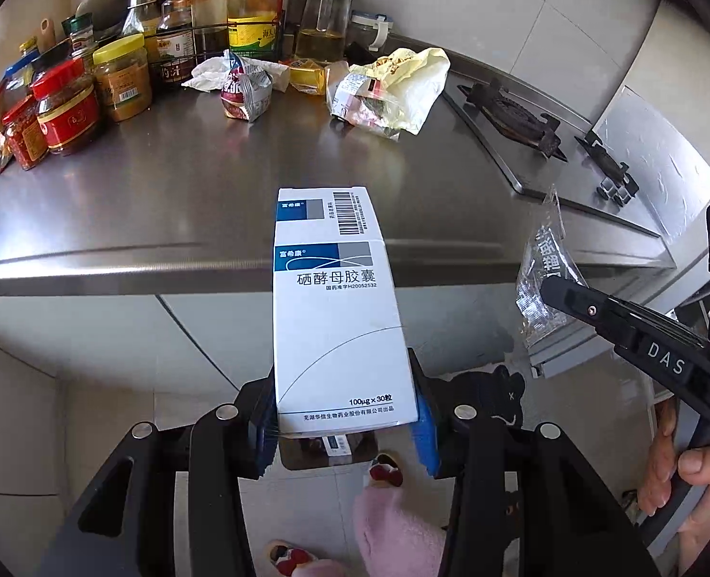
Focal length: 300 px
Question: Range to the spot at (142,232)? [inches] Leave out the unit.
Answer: 6.9

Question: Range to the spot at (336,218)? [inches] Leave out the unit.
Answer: 4.8

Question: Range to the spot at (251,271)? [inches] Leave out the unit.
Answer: 7.4

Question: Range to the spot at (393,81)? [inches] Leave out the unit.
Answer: 9.9

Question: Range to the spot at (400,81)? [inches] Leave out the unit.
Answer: 10.1

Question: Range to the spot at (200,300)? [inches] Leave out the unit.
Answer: 10.5

